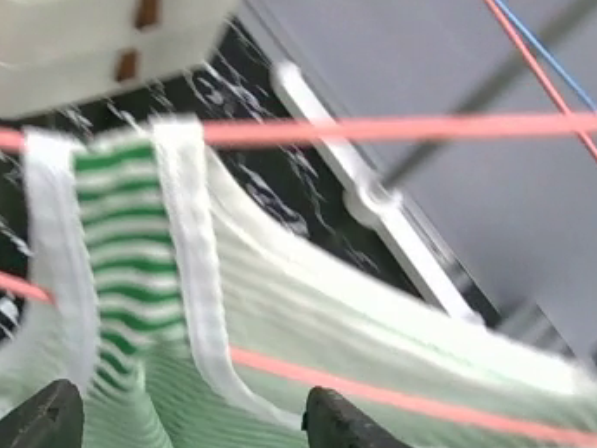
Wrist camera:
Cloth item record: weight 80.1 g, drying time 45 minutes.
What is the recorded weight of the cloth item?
The recorded weight of the cloth item is 80.1 g.
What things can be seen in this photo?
A green and white cloth item, reddish lines, a white rod, a grey panel, a black and white marbled surface and dark gripper tips.
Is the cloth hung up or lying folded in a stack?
The cloth is hung up.
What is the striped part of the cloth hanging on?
A reddish-pink line
from the fingertips, is the straps at 194,243 under 4 cm away
no
